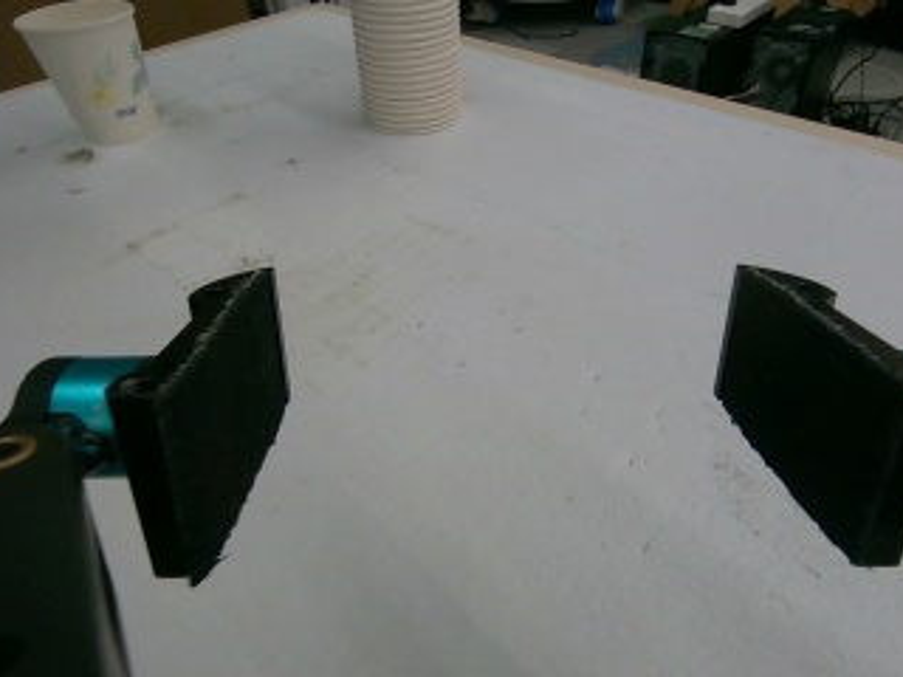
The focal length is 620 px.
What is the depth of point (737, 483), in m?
0.212
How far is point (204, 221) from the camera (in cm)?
35.6
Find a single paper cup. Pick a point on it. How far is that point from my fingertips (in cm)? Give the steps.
Where the fingertips would meet: pixel (502, 373), depth ~ 11.2 cm
Single paper cup: pixel (88, 71), depth ~ 40.5 cm
Ahead = object depth - fingertip depth = 40.5 - 11.2 = 29.3 cm
Right of the fingertips ~ -25.2 cm
Down from the fingertips ~ -18.3 cm
Distance = sqrt(ahead**2 + right**2 + down**2) = sqrt(29.3**2 + (-25.2)**2 + (-18.3)**2) = 42.8 cm
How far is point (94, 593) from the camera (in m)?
0.049
